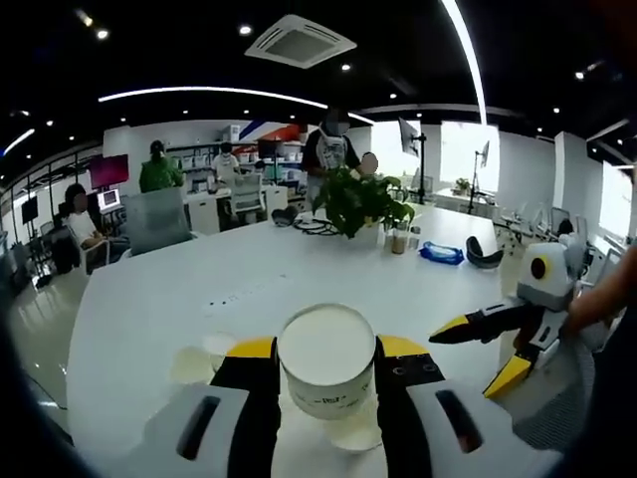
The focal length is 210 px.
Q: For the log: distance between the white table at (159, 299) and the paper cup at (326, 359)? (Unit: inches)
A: 23.2
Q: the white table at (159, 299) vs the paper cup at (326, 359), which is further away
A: white table
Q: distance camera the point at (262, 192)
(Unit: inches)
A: 121.2
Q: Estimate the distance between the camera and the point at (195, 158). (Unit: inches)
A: 156.9
